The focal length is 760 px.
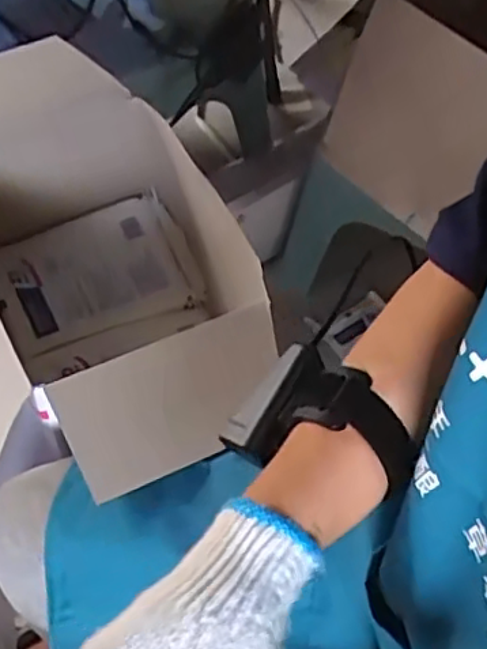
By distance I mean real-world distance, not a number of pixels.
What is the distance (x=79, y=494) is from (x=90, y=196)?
1.272ft

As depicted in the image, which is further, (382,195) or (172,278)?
(382,195)

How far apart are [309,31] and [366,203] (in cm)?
88.6

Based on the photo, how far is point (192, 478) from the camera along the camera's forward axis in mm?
521

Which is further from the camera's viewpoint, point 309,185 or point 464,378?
point 309,185

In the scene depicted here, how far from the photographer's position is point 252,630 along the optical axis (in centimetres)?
30.6

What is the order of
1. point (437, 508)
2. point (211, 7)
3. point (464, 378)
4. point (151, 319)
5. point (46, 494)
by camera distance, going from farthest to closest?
point (211, 7) > point (151, 319) > point (46, 494) > point (437, 508) > point (464, 378)

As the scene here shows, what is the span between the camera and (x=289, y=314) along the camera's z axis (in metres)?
1.253

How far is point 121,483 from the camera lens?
1.879 ft

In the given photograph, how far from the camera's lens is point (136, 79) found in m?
1.124

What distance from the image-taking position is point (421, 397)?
0.373m

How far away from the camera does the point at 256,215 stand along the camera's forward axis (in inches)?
45.67

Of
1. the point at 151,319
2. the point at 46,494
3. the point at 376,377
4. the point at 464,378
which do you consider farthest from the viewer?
the point at 151,319

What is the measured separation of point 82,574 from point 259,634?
241 mm

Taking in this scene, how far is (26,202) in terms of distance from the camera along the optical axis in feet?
2.548

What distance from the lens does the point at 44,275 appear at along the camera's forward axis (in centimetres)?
78.7

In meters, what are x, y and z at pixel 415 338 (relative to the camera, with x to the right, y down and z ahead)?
(0.086, 0.007, 0.378)

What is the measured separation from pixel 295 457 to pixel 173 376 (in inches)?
9.17

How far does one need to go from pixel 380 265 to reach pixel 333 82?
0.289 m

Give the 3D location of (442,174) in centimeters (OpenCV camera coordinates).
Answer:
(30.8, -22.9, 119.3)

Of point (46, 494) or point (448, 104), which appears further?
point (448, 104)

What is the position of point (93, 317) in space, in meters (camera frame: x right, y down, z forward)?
(-0.149, -0.006, 0.762)

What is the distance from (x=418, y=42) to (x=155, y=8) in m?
0.349
